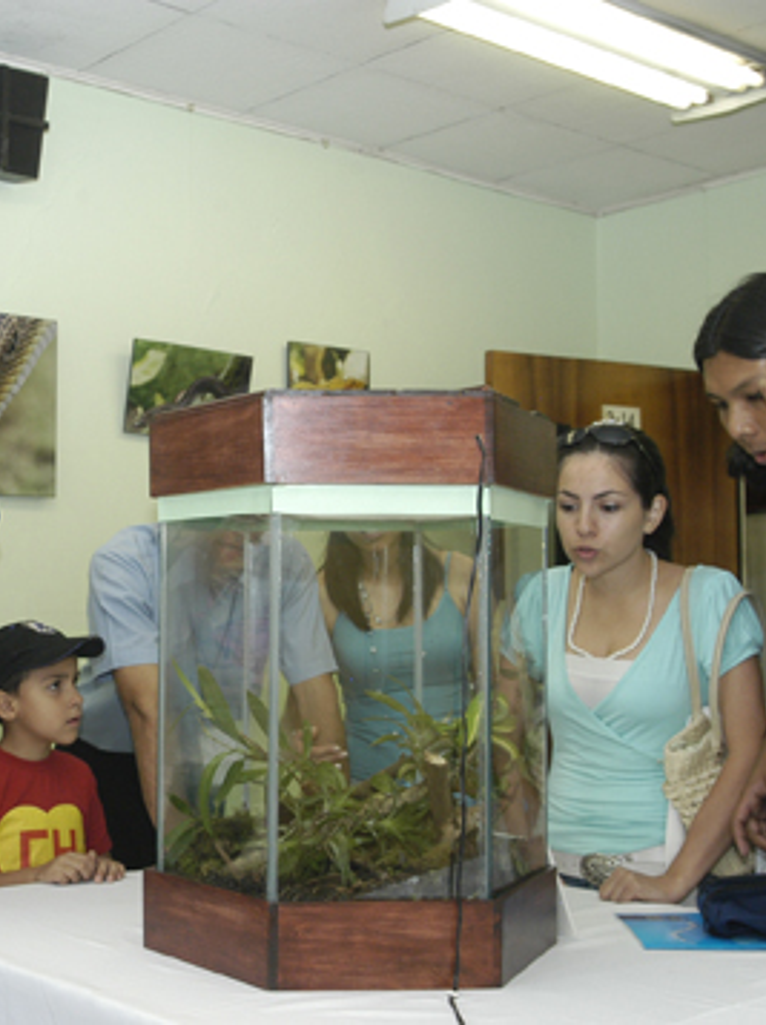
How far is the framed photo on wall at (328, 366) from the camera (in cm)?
480.9
